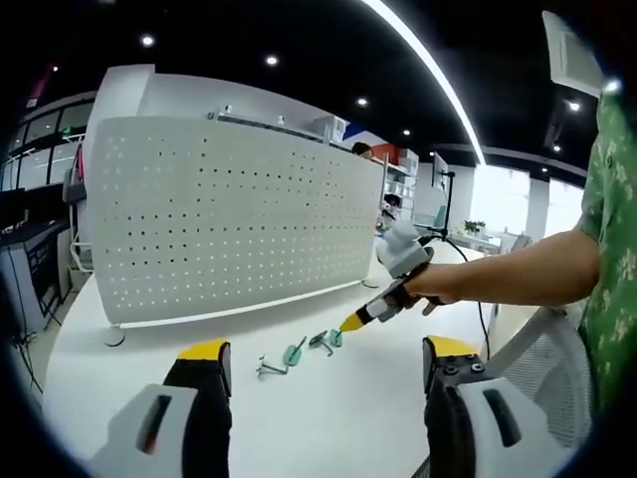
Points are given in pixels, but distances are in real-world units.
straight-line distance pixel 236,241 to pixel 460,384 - 0.39 m
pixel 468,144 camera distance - 3.75 m
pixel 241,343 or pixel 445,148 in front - pixel 241,343
